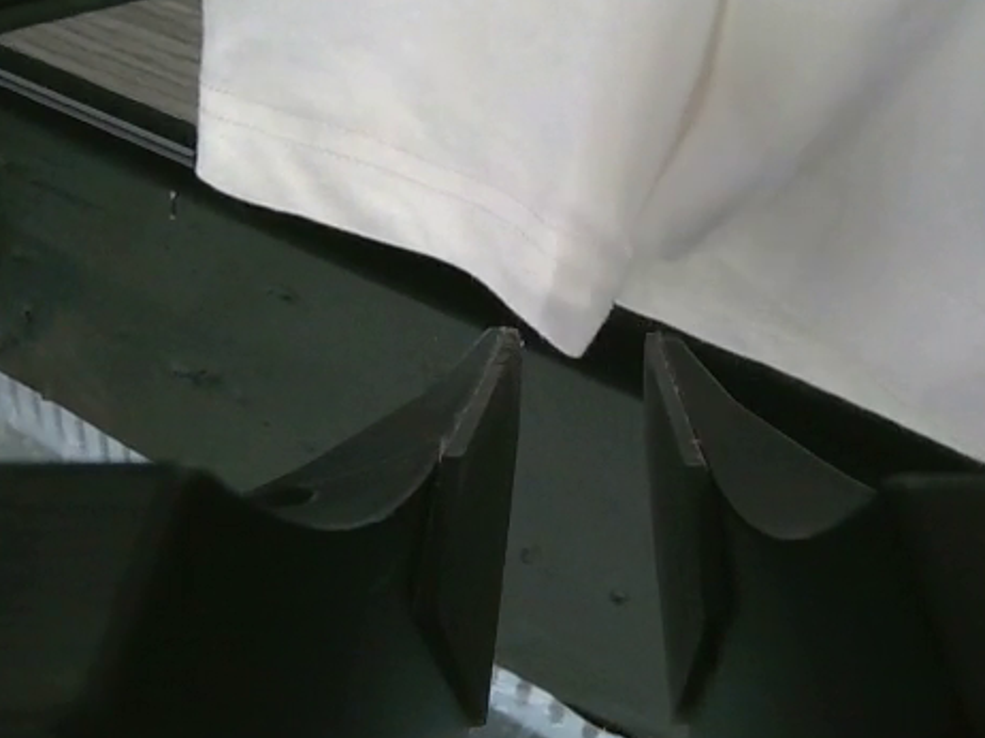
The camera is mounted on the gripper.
| finger-to-white cloth at (858,60) gap | 7.0 cm. |
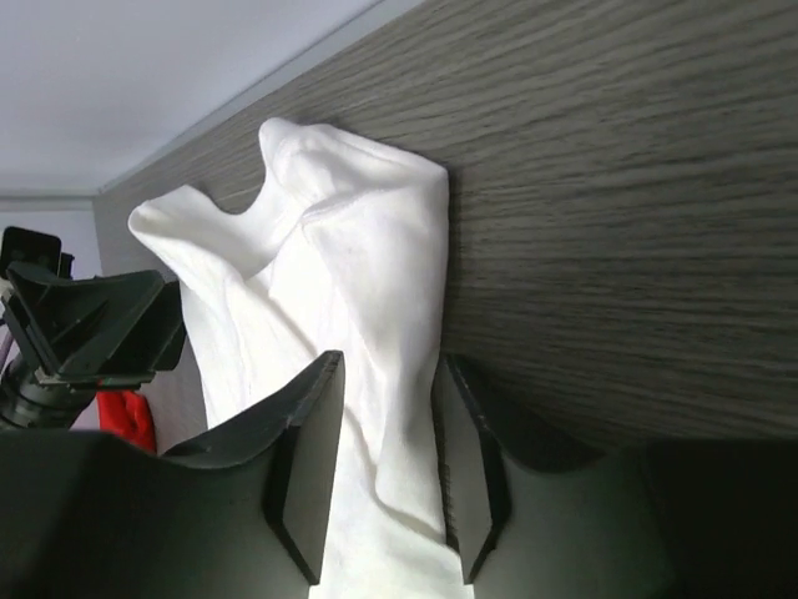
| finger-to-white cloth at (333,261) gap | 3.8 cm. |
